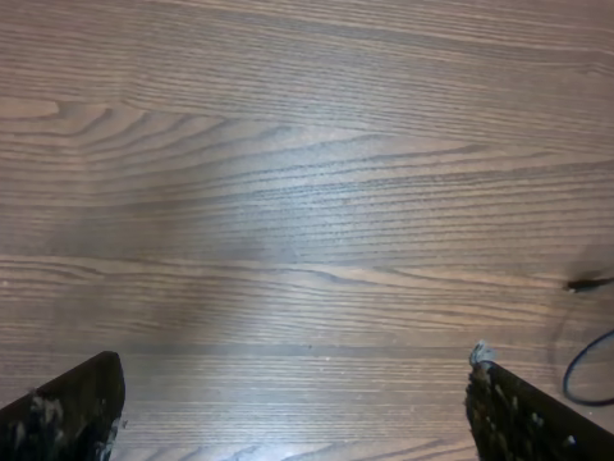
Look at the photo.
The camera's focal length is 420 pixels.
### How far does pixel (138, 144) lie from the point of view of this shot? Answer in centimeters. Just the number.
33.8

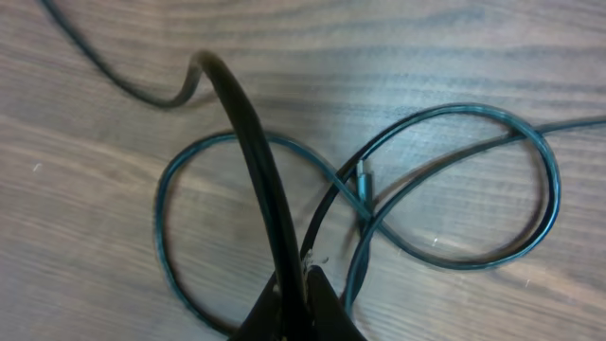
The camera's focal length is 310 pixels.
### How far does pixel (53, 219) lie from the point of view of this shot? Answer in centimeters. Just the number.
18.2

